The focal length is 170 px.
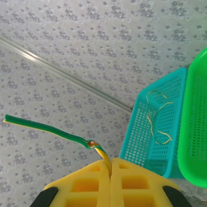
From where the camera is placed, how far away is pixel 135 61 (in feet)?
2.225

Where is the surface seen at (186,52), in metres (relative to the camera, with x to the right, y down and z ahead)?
(0.281, -0.172, 0.555)

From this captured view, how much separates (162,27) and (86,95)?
55.8 cm

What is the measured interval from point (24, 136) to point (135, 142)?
1.647 ft

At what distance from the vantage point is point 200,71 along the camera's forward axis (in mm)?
483

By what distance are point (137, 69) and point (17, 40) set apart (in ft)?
1.980

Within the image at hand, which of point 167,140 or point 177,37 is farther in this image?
point 167,140

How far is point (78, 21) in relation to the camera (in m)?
0.603

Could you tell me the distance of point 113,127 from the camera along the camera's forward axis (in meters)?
0.965

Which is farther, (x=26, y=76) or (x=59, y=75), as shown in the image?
(x=59, y=75)

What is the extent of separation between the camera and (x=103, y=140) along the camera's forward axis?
919 millimetres

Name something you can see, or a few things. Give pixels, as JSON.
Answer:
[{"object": "green cable", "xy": [42, 128]}]

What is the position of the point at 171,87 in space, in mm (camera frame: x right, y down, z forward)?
(246, -57, 602)

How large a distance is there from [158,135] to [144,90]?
0.187 meters

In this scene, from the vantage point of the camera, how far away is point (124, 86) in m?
0.867

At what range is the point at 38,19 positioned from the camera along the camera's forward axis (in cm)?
66.1

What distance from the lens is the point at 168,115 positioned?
0.637 meters

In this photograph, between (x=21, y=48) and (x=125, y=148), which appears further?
(x=21, y=48)
